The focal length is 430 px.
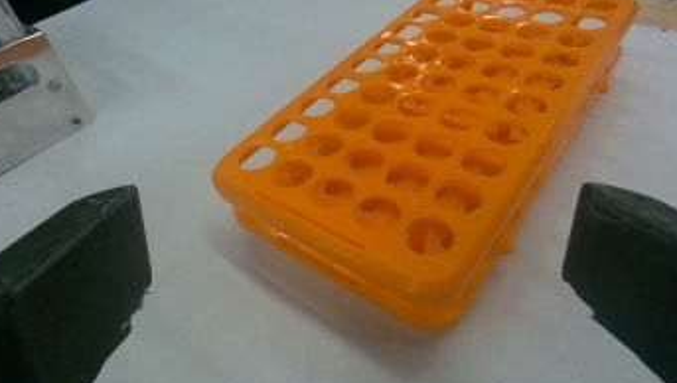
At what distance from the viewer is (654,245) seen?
2.68 inches

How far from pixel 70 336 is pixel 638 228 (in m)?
0.091

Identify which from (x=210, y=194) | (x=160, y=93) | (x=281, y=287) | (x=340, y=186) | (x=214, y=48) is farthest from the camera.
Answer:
(x=214, y=48)

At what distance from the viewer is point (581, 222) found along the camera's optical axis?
0.081 m

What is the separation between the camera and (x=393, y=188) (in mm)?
175

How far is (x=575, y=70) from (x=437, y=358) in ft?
0.509

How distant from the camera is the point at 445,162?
0.596 feet

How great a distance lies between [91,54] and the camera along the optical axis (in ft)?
1.414

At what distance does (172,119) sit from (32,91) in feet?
0.316

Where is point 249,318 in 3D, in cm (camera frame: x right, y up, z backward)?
(-4.1, -5.9, -19.6)

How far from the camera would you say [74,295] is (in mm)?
64

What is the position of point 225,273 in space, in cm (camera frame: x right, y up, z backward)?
(-5.7, -4.2, -21.6)

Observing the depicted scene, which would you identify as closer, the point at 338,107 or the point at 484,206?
the point at 484,206

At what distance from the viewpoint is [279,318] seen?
0.194 meters

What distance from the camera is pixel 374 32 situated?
1.251ft

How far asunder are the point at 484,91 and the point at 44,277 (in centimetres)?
20.8

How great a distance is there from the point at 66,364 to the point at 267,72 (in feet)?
1.056

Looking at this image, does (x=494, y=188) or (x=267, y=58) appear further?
(x=267, y=58)

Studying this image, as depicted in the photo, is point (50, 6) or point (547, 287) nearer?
point (547, 287)

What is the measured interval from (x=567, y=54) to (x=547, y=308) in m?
0.133

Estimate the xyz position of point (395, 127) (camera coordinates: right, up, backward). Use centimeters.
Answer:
(2.7, 3.1, -20.7)

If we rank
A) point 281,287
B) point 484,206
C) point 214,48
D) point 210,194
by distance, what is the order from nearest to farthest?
point 484,206 → point 281,287 → point 210,194 → point 214,48

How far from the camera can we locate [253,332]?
19.0 cm
